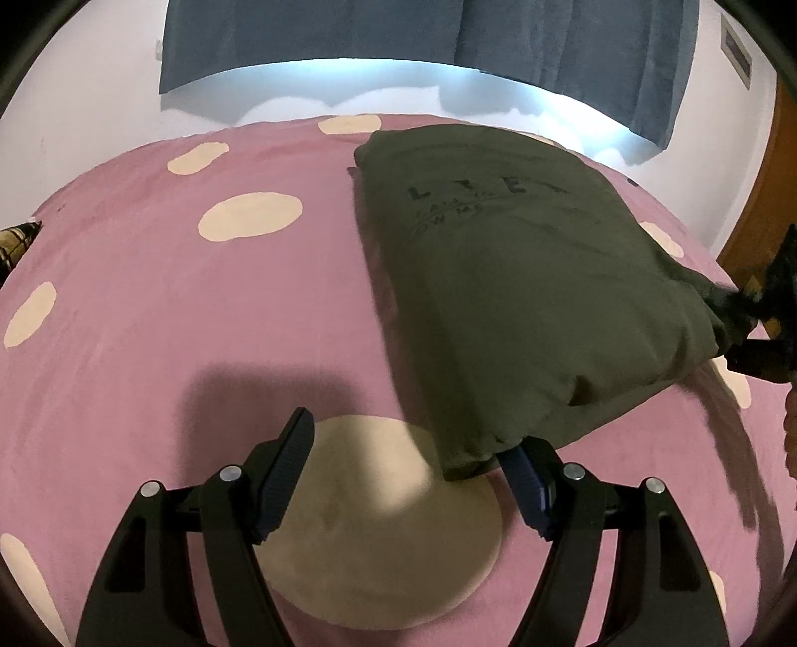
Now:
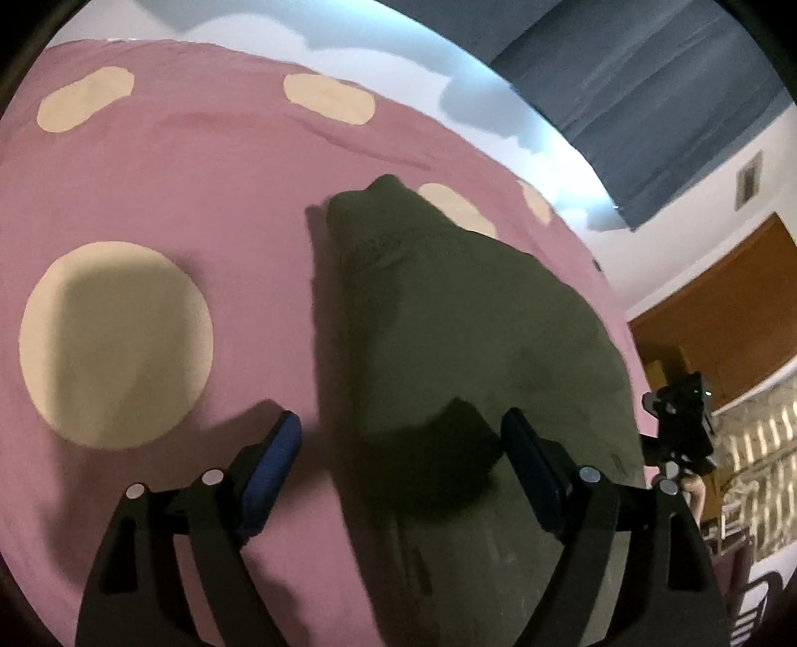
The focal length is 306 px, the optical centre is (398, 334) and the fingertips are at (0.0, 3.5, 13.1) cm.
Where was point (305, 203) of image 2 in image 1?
[343, 164]
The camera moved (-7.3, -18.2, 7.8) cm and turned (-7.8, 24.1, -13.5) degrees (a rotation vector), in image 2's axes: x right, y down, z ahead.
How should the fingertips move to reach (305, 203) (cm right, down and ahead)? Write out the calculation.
Same point in image 1: (343, 164)
Lens distortion: too large to triangulate
Estimated depth ≈ 15.8 cm
Right of the camera ≈ -5.3 cm
Down from the camera ≈ -7.5 cm
Offset = (right, down, depth) - fingertips = (-5.3, -7.5, 15.8) - (0.0, 3.5, 13.1) = (-5.3, -11.0, 2.7) cm
If I closed now, would that point be between the fingertips? no
